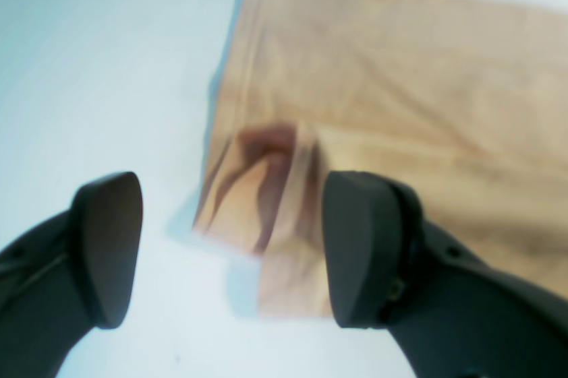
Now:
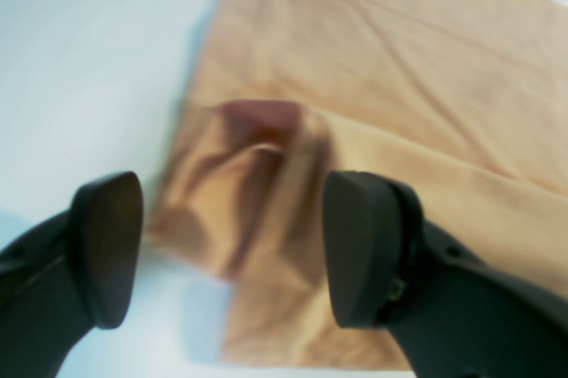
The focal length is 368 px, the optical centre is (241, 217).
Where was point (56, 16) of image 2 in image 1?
[115, 89]
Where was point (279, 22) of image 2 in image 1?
[278, 65]
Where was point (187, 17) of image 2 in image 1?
[208, 74]
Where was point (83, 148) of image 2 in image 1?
[142, 177]
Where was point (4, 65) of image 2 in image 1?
[84, 128]
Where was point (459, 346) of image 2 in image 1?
on the gripper
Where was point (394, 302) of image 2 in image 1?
on the gripper
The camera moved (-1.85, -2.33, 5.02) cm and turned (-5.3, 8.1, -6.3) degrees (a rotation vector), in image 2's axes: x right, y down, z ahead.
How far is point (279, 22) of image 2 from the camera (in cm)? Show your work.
In image 1: (278, 65)
Lens distortion: small
Corrected for the turn = (278, 65) rotated by (5.3, -8.1, 6.3) degrees = (245, 27)
Shift in x = 245 - 279 = -34 px
Pixels from centre = 245 - 241 = 4 px
Depth = (focal length * move right - pixels from centre * move ahead) / shift = (368 * (-1.85) - 4 * 5.02) / (-34) = (-680.8 - 20.08) / (-34) = -700.88 / (-34) = 20.6 cm
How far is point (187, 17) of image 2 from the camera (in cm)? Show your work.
In image 1: (208, 74)
Lens distortion: small
Corrected for the turn = (208, 74) rotated by (5.3, -8.1, 6.3) degrees = (171, 24)
Shift in x = 171 - 187 = -16 px
Pixels from centre = 171 - 241 = -70 px
Depth = (focal length * move right - pixels from centre * move ahead) / shift = (368 * (-1.85) - (-70) * 5.02) / (-16) = (-680.8 - (-351.4)) / (-16) = -329.4 / (-16) = 20.6 cm
